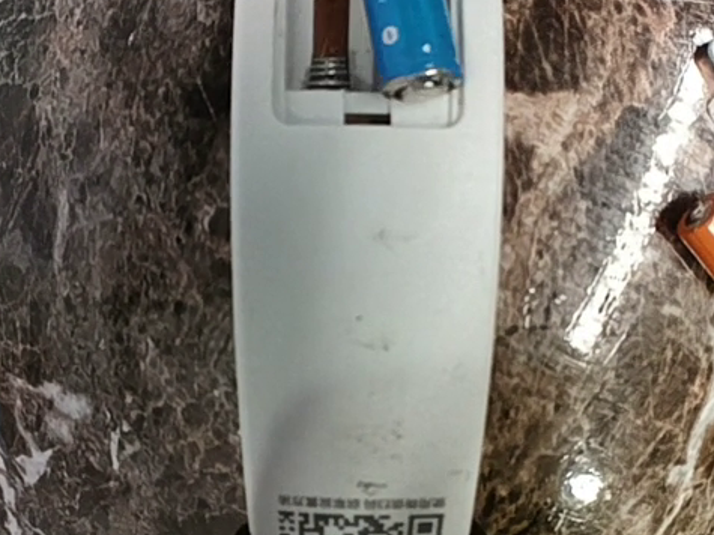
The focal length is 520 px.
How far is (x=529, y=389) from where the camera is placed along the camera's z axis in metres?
0.09

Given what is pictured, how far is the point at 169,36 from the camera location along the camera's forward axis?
87 mm

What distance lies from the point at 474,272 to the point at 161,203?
6.0cm

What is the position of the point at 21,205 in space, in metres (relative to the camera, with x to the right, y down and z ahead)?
(-0.076, -0.014, 0.099)

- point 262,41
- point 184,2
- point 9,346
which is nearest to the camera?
point 262,41

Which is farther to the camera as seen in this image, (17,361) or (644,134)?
(17,361)

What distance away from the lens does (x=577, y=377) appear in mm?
85

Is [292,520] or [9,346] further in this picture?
[9,346]

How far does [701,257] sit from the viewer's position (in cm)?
7.1

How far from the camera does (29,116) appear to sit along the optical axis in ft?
0.31

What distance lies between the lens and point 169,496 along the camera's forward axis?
0.10 meters

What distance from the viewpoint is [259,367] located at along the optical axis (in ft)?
0.22

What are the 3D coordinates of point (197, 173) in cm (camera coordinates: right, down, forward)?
(-2.9, -1.7, 9.0)

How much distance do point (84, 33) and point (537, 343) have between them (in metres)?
0.11

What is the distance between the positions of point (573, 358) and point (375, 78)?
0.06 metres

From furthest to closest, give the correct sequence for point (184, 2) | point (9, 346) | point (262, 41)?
1. point (9, 346)
2. point (184, 2)
3. point (262, 41)

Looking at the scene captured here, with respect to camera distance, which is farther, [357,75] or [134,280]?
[134,280]

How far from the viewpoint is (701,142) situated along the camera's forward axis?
74 mm

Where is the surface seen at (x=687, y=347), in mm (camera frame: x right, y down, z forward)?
(60, 15, 80)

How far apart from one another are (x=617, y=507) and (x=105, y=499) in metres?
0.12

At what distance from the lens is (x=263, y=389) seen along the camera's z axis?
2.69 inches
